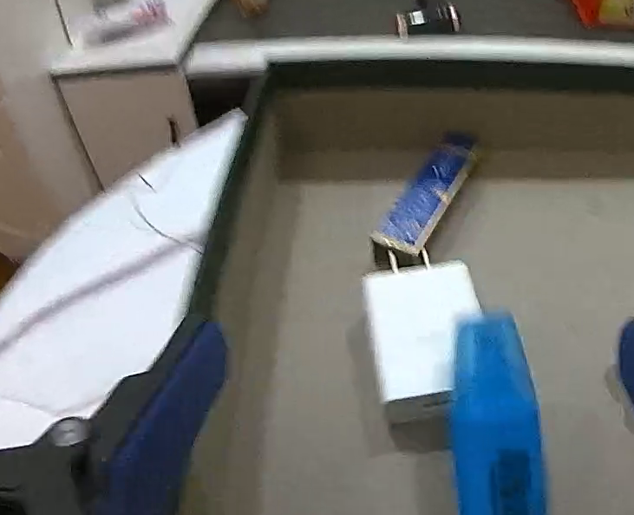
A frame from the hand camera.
Which of these two is further from the camera: pixel (1,34), pixel (395,8)? Answer: pixel (395,8)
What's nearer the camera in this picture, pixel (324,488) or pixel (131,155)? Answer: pixel (324,488)
Between pixel (131,155) and pixel (324,488), what's the distance in cm? Answer: about 106.7 centimeters
How far does pixel (316,419) lie from the point of view of this shot in cm? Answer: about 18.5 centimeters
Pixel (348,110) and pixel (418,3): which is further from the camera? Answer: pixel (418,3)
How much is the distance from pixel (395,8) to pixel (348,110) in cm? Answer: about 89.8 centimeters
Find the real distance, not the image one, between pixel (316,419) and pixel (418,3). Measure in cm. Answer: about 103.1 centimeters
